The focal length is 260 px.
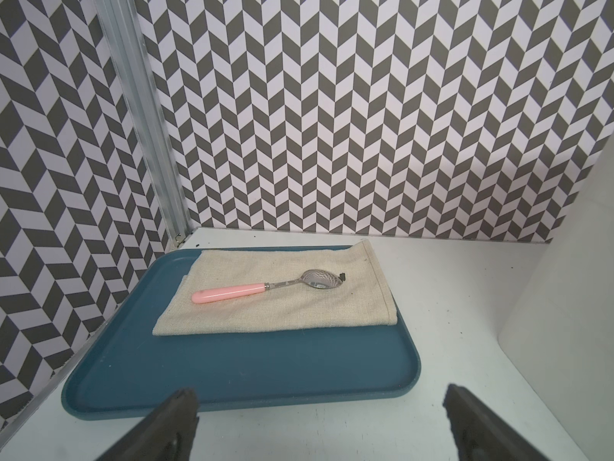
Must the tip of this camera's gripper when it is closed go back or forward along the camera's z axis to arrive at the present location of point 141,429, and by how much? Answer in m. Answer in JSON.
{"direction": "back", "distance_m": 0.025}

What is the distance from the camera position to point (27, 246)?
0.266 meters

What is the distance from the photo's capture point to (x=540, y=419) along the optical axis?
0.206 m

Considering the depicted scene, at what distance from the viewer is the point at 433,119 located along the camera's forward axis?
42.1 centimetres

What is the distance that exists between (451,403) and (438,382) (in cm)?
18.7

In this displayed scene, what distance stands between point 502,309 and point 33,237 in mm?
539

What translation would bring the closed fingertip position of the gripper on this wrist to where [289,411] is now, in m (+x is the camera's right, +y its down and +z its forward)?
(-0.015, 0.087, 0.118)

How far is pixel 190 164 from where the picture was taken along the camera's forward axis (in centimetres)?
47.0

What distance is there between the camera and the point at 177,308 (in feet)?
0.975

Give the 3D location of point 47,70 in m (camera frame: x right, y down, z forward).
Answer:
(-0.277, -0.159, 0.287)

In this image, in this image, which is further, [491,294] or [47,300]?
[491,294]

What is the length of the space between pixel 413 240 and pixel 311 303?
251mm

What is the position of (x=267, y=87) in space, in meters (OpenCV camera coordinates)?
(-0.060, -0.207, 0.412)

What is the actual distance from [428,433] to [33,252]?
412 mm

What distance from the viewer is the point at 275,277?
0.340m

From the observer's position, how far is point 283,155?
45.8 cm

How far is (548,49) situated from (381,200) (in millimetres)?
292

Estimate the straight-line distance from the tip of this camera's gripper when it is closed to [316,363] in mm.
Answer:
166

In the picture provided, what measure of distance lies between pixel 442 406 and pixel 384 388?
0.161 feet

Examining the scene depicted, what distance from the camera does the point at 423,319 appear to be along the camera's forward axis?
30.0 cm

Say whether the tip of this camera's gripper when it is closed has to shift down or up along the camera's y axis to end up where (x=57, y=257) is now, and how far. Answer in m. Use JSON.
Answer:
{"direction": "up", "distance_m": 0.026}

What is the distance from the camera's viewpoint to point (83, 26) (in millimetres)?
329

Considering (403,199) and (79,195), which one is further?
(403,199)

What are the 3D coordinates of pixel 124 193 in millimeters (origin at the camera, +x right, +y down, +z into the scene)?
(-275, -51, 392)

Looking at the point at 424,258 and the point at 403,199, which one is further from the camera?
the point at 403,199

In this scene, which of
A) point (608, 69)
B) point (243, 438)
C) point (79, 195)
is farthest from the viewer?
point (608, 69)

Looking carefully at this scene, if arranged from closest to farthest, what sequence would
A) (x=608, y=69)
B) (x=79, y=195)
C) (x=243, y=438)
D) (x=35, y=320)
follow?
(x=243, y=438), (x=35, y=320), (x=79, y=195), (x=608, y=69)
